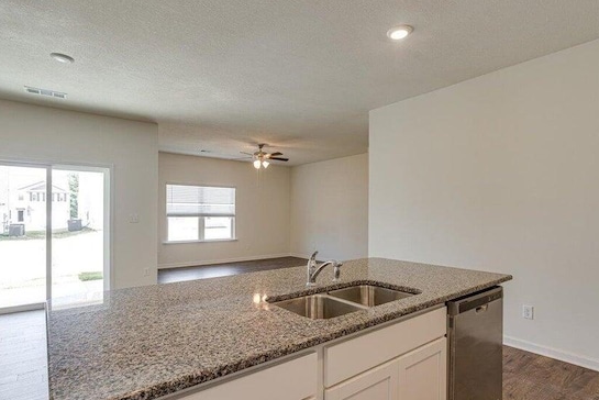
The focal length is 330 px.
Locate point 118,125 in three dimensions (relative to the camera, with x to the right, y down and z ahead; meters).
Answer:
(-2.72, -1.10, 4.96)

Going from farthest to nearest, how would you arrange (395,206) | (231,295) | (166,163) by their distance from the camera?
(166,163) > (395,206) > (231,295)

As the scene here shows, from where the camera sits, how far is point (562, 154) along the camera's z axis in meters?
3.02

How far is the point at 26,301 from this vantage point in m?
4.42

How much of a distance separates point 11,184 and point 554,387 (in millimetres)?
6213

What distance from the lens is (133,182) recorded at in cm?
504

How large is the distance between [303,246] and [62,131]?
632 centimetres

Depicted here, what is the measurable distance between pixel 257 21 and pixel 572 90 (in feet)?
8.96

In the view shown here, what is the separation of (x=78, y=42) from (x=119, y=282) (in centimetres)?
338

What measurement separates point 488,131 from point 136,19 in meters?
3.34

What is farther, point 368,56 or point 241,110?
point 241,110

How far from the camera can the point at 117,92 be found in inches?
154

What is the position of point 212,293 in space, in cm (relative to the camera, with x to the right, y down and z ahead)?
(-45, 48, 168)

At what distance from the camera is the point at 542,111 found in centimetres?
315

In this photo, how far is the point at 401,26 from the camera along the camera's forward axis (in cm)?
261

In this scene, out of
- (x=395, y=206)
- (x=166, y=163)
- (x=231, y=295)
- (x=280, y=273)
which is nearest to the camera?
(x=231, y=295)

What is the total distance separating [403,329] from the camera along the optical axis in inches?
58.5

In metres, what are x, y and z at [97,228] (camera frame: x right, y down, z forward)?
(-3.00, 0.42, 4.84)

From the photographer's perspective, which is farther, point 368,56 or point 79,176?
point 79,176

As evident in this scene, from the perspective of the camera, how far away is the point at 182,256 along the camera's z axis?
782 cm

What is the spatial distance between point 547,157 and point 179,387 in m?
3.51

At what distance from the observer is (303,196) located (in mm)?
9456

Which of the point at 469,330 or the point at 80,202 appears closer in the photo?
the point at 469,330
